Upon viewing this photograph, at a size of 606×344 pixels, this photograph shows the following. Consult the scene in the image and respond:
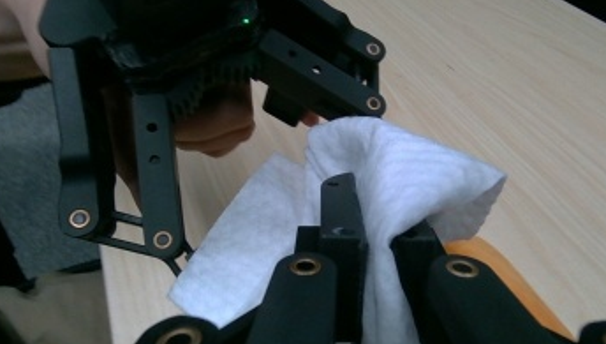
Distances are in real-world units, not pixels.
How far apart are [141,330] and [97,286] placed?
0.409ft

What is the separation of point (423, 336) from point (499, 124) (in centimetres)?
31.2

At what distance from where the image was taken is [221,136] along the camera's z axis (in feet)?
0.59

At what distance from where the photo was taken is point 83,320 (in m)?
0.29

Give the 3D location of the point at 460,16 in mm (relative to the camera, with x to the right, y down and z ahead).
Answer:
(195, -192, 464)

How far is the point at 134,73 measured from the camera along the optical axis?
12.4cm

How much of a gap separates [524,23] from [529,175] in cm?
26.6

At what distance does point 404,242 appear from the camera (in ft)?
0.24

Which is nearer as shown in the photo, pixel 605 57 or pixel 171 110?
pixel 171 110

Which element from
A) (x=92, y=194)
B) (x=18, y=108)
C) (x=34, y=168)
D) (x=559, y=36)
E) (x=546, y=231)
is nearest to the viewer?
(x=92, y=194)

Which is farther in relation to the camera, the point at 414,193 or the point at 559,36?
the point at 559,36

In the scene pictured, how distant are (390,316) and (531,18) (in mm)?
527

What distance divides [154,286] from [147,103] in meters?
0.14

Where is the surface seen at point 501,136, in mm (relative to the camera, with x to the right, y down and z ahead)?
(170, -30, 320)

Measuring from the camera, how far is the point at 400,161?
0.09 metres

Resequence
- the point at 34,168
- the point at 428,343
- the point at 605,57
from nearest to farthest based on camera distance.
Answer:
the point at 428,343
the point at 605,57
the point at 34,168

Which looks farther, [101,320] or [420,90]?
[420,90]

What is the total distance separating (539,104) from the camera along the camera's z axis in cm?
35.0

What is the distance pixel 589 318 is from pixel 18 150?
1.50 m

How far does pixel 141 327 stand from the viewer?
0.697 feet

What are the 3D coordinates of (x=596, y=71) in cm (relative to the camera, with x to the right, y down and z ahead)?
(31.2, -10.7, 38.9)

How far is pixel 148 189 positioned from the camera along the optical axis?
0.385 ft

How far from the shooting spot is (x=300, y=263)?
2.72 inches
